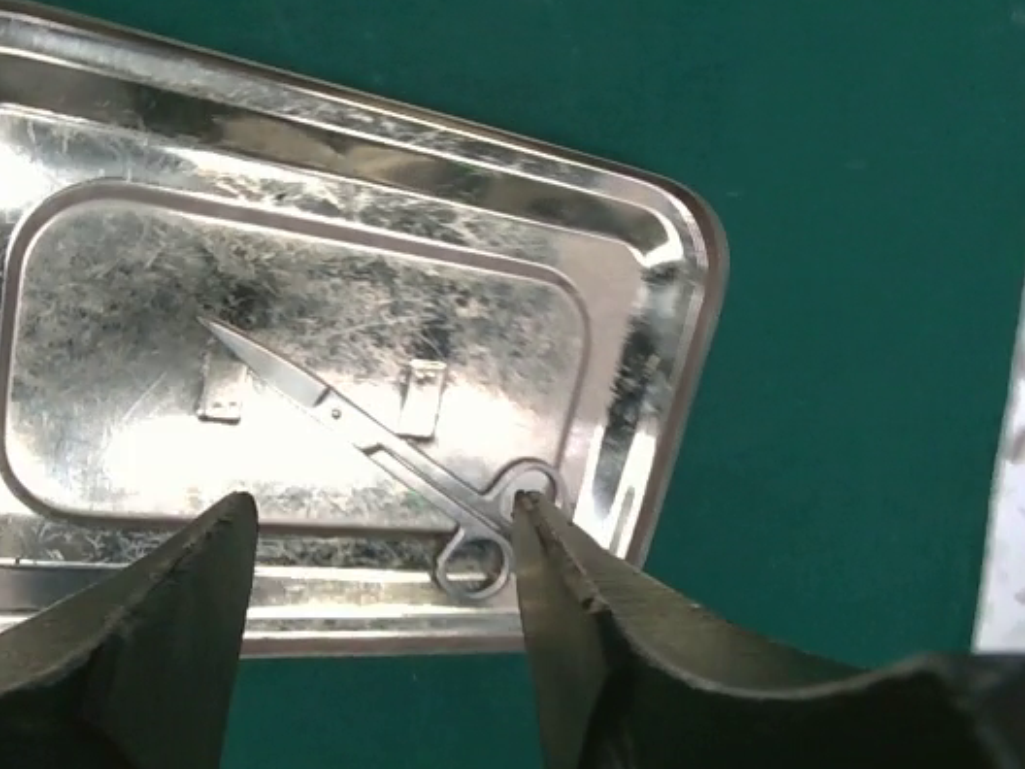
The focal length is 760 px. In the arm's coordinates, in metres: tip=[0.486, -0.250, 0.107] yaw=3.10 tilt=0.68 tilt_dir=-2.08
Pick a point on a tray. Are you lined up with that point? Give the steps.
Tray: at (55, 191)
Spot straight below the gripper: (300, 395)
Gap right in the picture ≈ -0.060 m
Gap up in the picture ≈ 0.058 m
Picture right, in the arm's axes = (cos(yaw), sin(yaw)) = (cos(3.10), sin(3.10)) = (-0.999, 0.042)
Picture up, in the arm's axes = (-sin(yaw), cos(yaw)) = (-0.042, -0.999)
Move = gap right · picture right + gap up · picture up = -0.060 · (-0.999, 0.042) + 0.058 · (-0.042, -0.999) = (0.058, -0.060) m
Target = tip + move = (0.486, -0.250) + (0.058, -0.060) = (0.544, -0.310) m
Length of the move = √(0.058² + (-0.060)²) = 0.083 m
Lined up (within 0.02 m)? 0.083 ≥ 0.02, so no
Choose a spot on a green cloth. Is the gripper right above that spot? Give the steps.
Green cloth: at (824, 65)
Spot straight below the gripper: (300, 395)
Gap right in the picture ≈ 0.183 m
Gap up in the picture ≈ 0.102 m
Picture right, in the arm's axes = (cos(yaw), sin(yaw)) = (cos(3.10), sin(3.10)) = (-0.999, 0.042)
Picture up, in the arm's axes = (-sin(yaw), cos(yaw)) = (-0.042, -0.999)
Move = gap right · picture right + gap up · picture up = 0.183 · (-0.999, 0.042) + 0.102 · (-0.042, -0.999) = (-0.187, -0.094) m
Target = tip + move = (0.486, -0.250) + (-0.187, -0.094) = (0.299, -0.344) m
Length of the move = √((-0.187)² + (-0.094)²) = 0.209 m
Lined up (within 0.02 m)? 0.209 ≥ 0.02, so no
